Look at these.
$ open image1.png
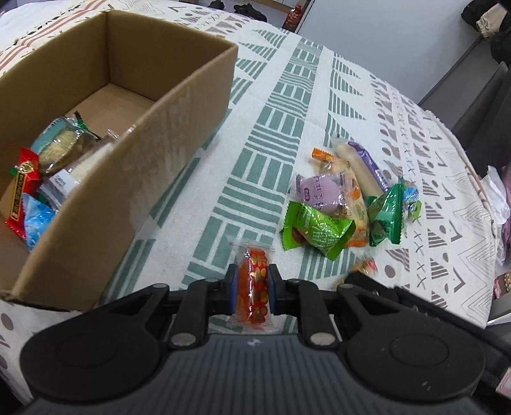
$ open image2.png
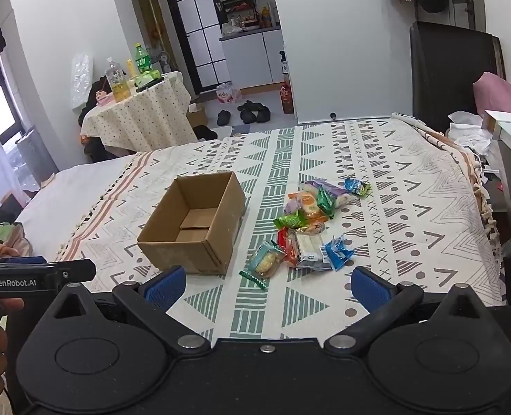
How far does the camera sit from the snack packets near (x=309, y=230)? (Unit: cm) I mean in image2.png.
46.9 cm
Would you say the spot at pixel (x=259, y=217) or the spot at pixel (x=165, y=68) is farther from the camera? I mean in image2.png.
The spot at pixel (x=165, y=68)
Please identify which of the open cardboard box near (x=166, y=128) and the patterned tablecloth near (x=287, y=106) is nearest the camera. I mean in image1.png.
The open cardboard box
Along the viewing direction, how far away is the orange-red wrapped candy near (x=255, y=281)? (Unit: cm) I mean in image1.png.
13.0 cm
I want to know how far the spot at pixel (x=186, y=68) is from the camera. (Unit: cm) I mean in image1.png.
16.3 cm
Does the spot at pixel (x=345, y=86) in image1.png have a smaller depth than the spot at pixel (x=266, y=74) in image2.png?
Yep
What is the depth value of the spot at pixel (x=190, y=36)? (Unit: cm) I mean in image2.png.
284.2 cm
